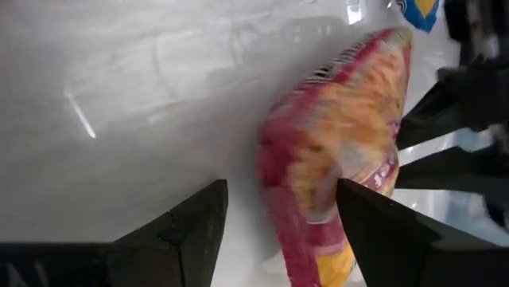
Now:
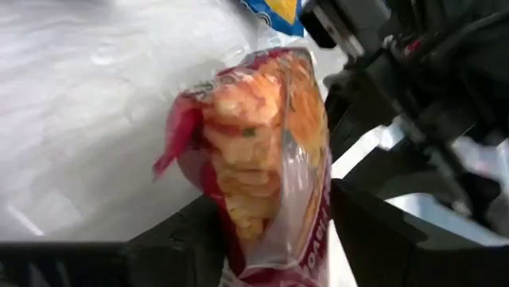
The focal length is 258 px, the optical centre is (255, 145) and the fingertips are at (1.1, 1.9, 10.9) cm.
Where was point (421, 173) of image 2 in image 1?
[491, 177]
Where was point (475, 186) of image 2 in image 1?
out of view
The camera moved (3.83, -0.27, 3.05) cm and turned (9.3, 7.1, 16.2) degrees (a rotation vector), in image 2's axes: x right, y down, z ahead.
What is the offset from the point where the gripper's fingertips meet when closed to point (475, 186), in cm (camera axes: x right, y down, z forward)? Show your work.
Match in image 1: out of view, so can't triangulate
Depth ≈ 14.8 cm
Right of the camera ≈ 12.8 cm
Down from the camera ≈ 2.4 cm
From the fingertips = (right, down, depth) − fingertips = (12.8, 2.4, 14.8) − (1.1, 1.9, 10.9) = (11.7, 0.5, 3.9) cm
Between the fingers? no
